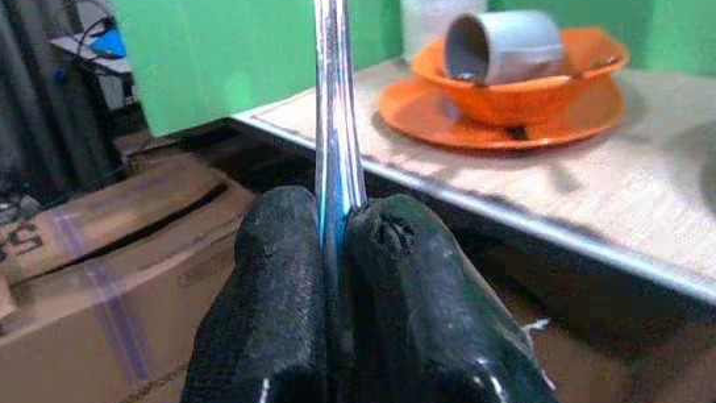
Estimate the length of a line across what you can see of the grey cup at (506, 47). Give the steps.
Real size ≈ 10.1 cm
Edge pixels: (446, 51), (562, 44)
Size in the image = √((562 - 446)² + (51 - 44)²) = 116 px
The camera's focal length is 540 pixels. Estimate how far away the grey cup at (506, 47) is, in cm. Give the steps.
Distance from the camera = focal length · real size / size in the image = 540 · 10.1 / 116 = 47.0 cm
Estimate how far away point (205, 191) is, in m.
0.83
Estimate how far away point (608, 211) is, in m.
0.35
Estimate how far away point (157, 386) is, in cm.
69.7
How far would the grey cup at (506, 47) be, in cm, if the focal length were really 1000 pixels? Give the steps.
Distance from the camera = focal length · real size / size in the image = 1000 · 10.1 / 116 = 87.1 cm
